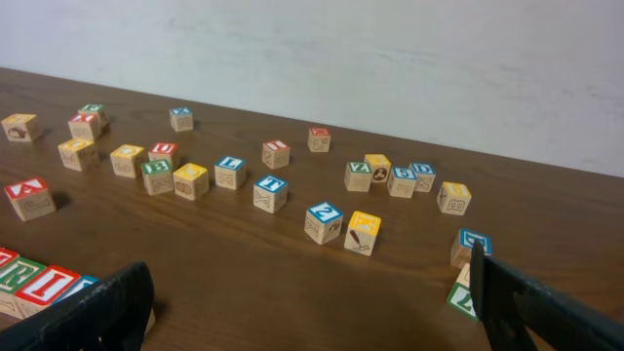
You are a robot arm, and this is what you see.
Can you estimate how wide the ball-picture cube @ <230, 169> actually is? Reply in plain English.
Approximately 3.8 centimeters.
